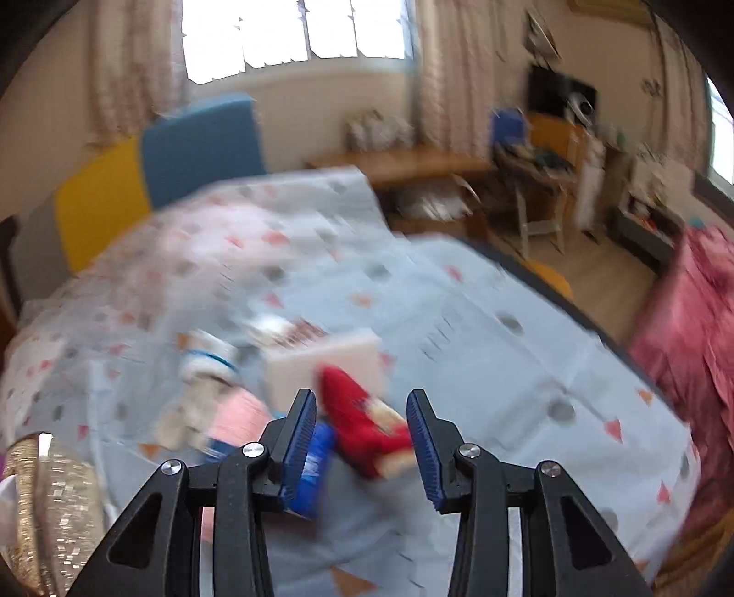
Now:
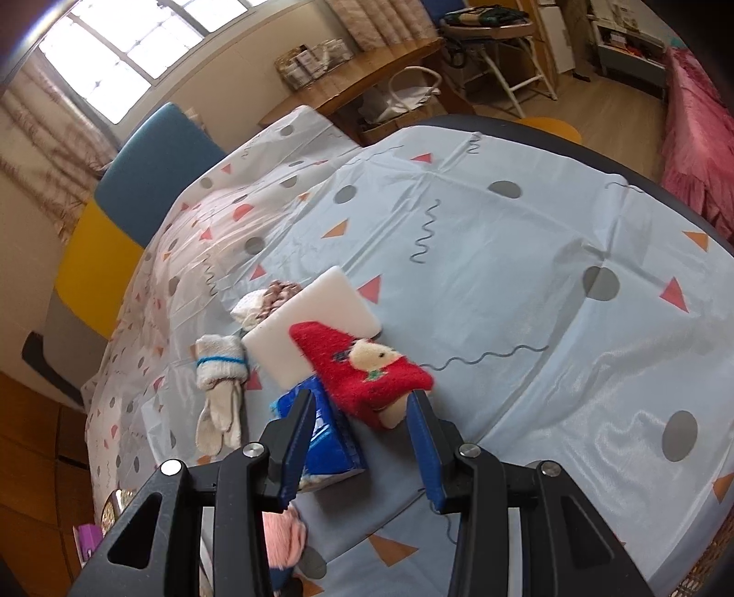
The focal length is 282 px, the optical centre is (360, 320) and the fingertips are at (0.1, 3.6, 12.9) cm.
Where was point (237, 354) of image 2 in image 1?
[232, 361]
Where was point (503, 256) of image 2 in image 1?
[496, 373]
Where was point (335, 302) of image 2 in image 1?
[362, 361]
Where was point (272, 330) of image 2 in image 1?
[298, 360]
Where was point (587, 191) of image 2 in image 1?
[569, 343]
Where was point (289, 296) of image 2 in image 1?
[315, 337]
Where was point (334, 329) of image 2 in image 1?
[354, 381]
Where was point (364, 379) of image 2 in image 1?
[375, 429]
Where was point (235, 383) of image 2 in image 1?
[221, 387]
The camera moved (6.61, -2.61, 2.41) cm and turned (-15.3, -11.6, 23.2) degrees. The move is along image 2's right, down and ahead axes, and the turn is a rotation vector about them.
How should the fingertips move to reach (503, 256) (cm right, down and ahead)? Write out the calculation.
Same point in image 1: (496, 373)
Lens distortion: large, but it mostly cancels out here
Corrected for the turn = (496, 373) rotated by (15.3, 11.6, -23.2) degrees = (572, 222)
Parallax in x = 572 - 503 = 69 px
Pixels from centre = 572 - 360 = 212 px
Depth = (focal length × move right - pixels from centre × move ahead) / parallax = (282 × 6.61 - 212 × 2.41) / 69 = (1864.02 - 510.92) / 69 = 1353.1 / 69 = 19.6 cm
Right of the camera ≈ 11.2 cm
Down from the camera ≈ -5.0 cm
Offset = (right, down, depth) - fingertips = (11.2, -5.0, 19.6) - (0.1, 3.6, 12.9) = (11.1, -8.6, 6.7) cm
Would the fingertips close on that exact spot? no
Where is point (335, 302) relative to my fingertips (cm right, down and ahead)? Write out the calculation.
Same point in image 1: (362, 361)
Lens distortion: small
Corrected for the turn = (362, 361) rotated by (15.3, 11.6, -23.2) degrees = (420, 271)
Parallax in x = 420 - 335 = 85 px
Pixels from centre = 420 - 360 = 60 px
Depth = (focal length × move right - pixels from centre × move ahead) / parallax = (282 × 6.61 - 60 × 2.41) / 85 = (1864.02 - 144.6) / 85 = 1719.42 / 85 = 20.2 cm
Right of the camera = (x - centre x) × depth / focal length = (335 - 360) × 20.2 / 282 = -1.8 cm
Down from the camera = (y - centre y) × depth / focal length = (302 - 320) × 20.2 / 282 = -1.3 cm
Offset = (right, down, depth) - fingertips = (-1.8, -1.3, 20.2) - (0.1, 3.6, 12.9) = (-1.9, -4.9, 7.3) cm
Would the fingertips close on that exact spot? no
